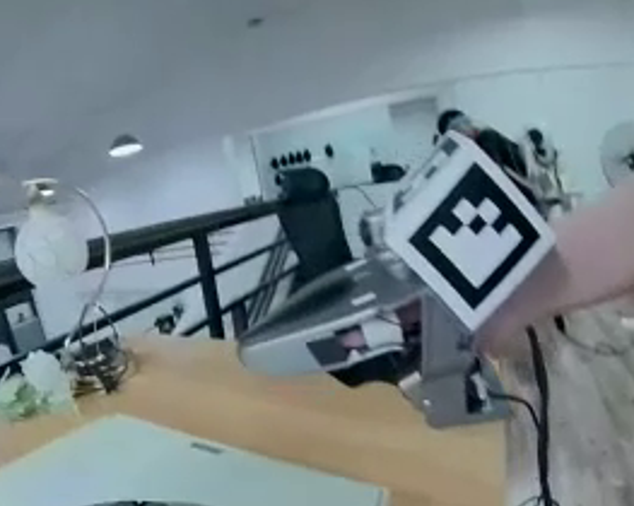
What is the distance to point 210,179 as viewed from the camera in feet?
20.368

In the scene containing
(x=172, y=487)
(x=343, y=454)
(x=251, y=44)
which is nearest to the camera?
(x=172, y=487)

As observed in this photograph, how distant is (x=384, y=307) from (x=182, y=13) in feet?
15.707

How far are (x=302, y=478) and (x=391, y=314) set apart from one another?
172 millimetres

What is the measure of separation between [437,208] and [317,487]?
228 mm

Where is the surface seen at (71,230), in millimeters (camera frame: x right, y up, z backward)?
(-406, 55, -527)

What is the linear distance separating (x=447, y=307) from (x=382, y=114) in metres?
6.367

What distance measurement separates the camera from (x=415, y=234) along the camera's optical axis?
0.192 metres

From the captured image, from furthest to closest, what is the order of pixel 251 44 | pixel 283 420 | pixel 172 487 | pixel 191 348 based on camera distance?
pixel 251 44
pixel 191 348
pixel 283 420
pixel 172 487

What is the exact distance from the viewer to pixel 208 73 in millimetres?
5293

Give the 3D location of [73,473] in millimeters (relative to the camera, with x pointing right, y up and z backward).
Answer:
(-226, -223, -261)

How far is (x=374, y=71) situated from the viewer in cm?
555.0

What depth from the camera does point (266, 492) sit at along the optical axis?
0.263 m

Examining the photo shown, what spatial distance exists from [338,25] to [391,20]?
75.7 cm

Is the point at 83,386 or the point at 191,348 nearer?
the point at 83,386

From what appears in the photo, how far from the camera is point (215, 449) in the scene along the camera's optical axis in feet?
1.055

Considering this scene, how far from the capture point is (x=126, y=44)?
12.559 feet

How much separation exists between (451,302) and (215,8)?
492.7 centimetres

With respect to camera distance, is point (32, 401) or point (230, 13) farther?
point (230, 13)

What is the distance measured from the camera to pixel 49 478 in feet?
0.806

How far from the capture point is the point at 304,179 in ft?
6.387

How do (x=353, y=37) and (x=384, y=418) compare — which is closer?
(x=384, y=418)

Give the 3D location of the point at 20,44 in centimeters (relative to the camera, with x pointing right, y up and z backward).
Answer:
(-275.3, 241.3, -277.4)
